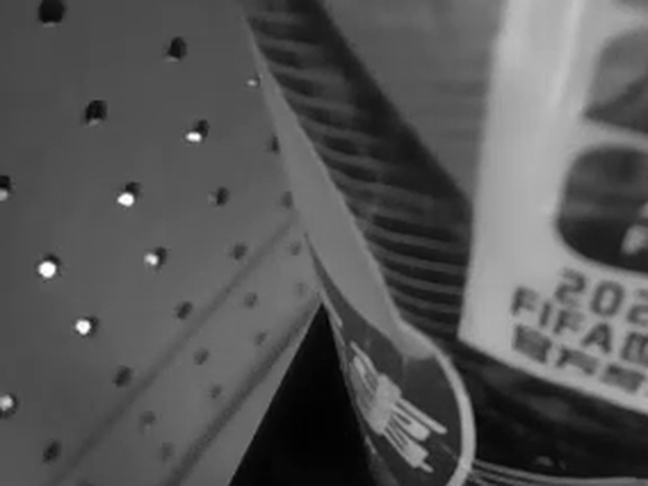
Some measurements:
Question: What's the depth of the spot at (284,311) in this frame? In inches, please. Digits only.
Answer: 11.3

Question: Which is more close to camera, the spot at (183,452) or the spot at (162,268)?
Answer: spot at (162,268)

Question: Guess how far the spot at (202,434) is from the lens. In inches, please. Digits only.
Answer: 10.6

